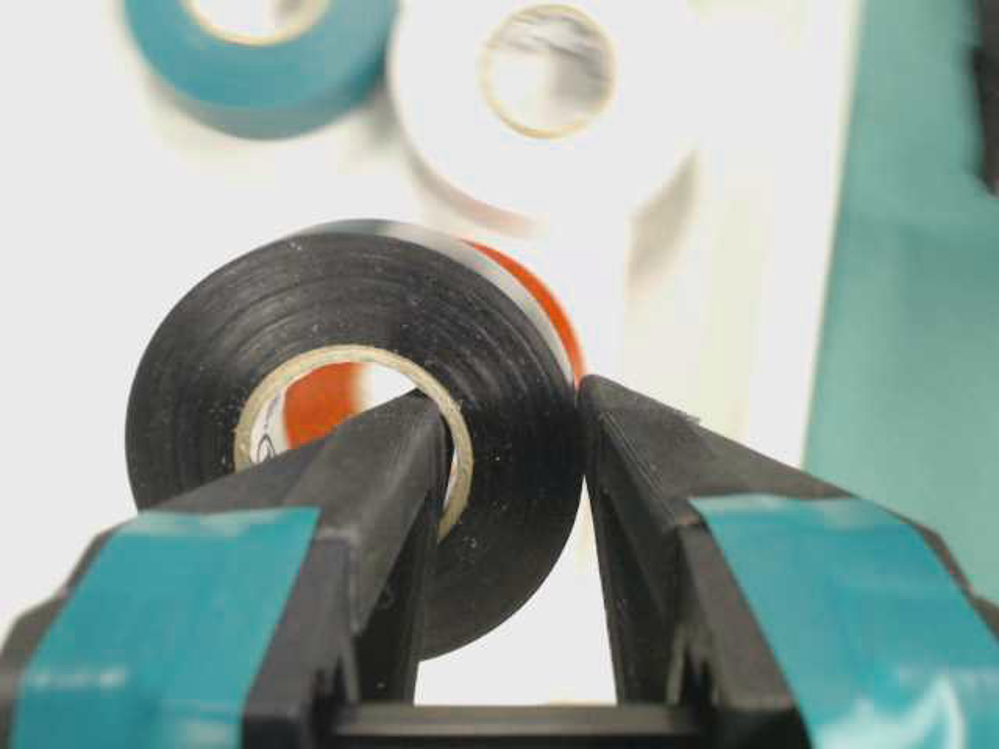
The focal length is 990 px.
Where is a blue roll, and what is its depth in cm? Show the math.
Position in the image: (278, 86)
Edges: (153, 68), (381, 68)
Span in the image = 381 - 153 = 228 px
Real span ≈ 5.6 cm
Depth = focal length × real span / span in the image = 990 × 5.6 / 228 = 24.3 cm
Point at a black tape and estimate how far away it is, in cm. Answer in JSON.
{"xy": [465, 328], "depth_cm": 13.7}
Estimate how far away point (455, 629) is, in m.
0.150
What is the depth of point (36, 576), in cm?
24.0
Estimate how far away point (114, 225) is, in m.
0.255
